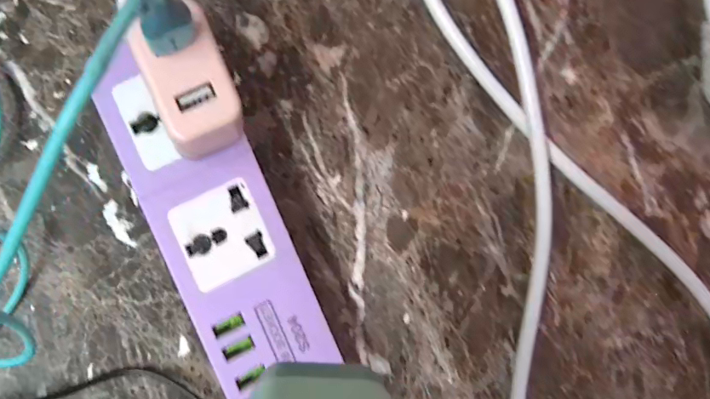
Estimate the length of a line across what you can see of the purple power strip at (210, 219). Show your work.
Real size ≈ 4.8 cm
Edges: (158, 243), (269, 194)
Apparent size = √((269 - 158)² + (243 - 194)²) = 121 px
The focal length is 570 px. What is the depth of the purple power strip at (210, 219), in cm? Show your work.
Depth = focal length · real size / apparent size = 570 · 4.8 / 121 = 22.6 cm
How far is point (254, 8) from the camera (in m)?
0.264
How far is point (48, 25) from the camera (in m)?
0.247
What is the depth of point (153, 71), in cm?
18.0
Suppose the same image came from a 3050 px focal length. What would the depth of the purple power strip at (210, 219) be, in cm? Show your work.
Depth = focal length · real size / apparent size = 3050 · 4.8 / 121 = 121.0 cm
